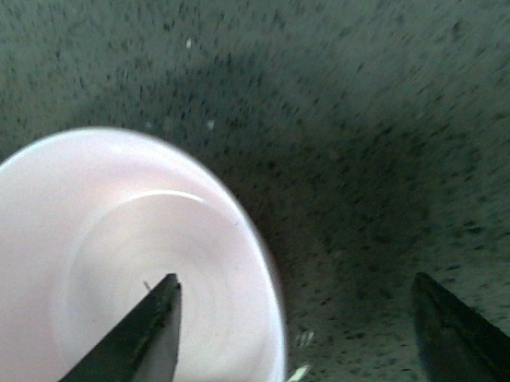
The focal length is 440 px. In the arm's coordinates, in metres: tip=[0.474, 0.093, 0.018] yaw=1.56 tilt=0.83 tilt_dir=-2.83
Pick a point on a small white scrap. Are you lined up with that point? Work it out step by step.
Small white scrap: pixel (299, 373)
Spot straight below the gripper: (326, 290)
Error right in the image ≈ -0.011 m
Error up in the image ≈ -0.026 m
Image right, in the arm's axes = (cos(yaw), sin(yaw)) = (cos(1.56), sin(1.56)) = (0.011, 1.000)
Image up, in the arm's axes = (-sin(yaw), cos(yaw)) = (-1.000, 0.011)
Move = error right × image right + error up × image up = -0.011 × (0.011, 1.000) + (-0.026) × (-1.000, 0.011) = (0.026, -0.011) m
Goal = tip + move = (0.474, 0.093) + (0.026, -0.011) = (0.500, 0.082) m
Length of the move = √(0.026² + (-0.011)²) = 0.028 m
Lined up (within 0.02 m)? 0.028 ≥ 0.02, so no
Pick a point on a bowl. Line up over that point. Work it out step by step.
Bowl: pixel (91, 213)
Spot straight below the gripper: (326, 290)
Error right in the image ≈ -0.084 m
Error up in the image ≈ 0.028 m
Image right, in the arm's axes = (cos(yaw), sin(yaw)) = (cos(1.56), sin(1.56)) = (0.011, 1.000)
Image up, in the arm's axes = (-sin(yaw), cos(yaw)) = (-1.000, 0.011)
Move = error right × image right + error up × image up = -0.084 × (0.011, 1.000) + 0.028 × (-1.000, 0.011) = (-0.029, -0.084) m
Goal = tip + move = (0.474, 0.093) + (-0.029, -0.084) = (0.445, 0.009) m
Length of the move = √((-0.029)² + (-0.084)²) = 0.089 m
Lined up to begin with (within 0.02 m)? 0.089 ≥ 0.02, so no
